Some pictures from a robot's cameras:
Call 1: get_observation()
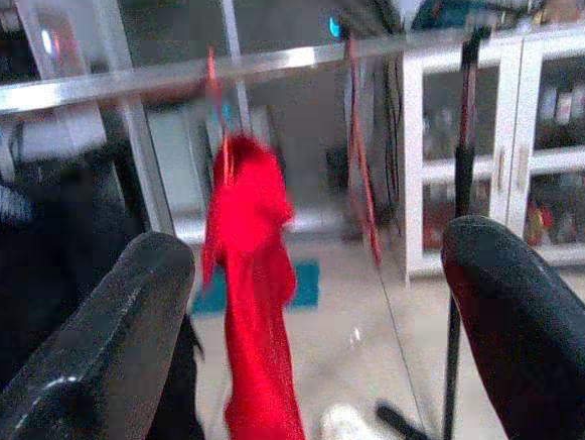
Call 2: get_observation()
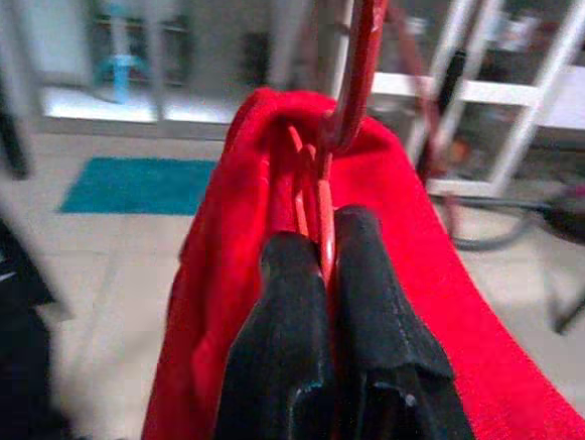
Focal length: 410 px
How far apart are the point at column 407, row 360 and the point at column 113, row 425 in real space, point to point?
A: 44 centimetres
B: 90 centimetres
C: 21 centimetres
B: 90 centimetres
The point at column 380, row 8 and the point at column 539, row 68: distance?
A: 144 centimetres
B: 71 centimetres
A: 144 centimetres
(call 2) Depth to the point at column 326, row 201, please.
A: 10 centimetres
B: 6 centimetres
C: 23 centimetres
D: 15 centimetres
A: 10 centimetres
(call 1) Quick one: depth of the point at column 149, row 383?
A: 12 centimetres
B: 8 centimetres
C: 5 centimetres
B: 8 centimetres
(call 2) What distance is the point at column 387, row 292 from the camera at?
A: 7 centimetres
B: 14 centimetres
A: 7 centimetres
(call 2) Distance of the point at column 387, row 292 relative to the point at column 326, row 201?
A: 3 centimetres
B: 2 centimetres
A: 3 centimetres
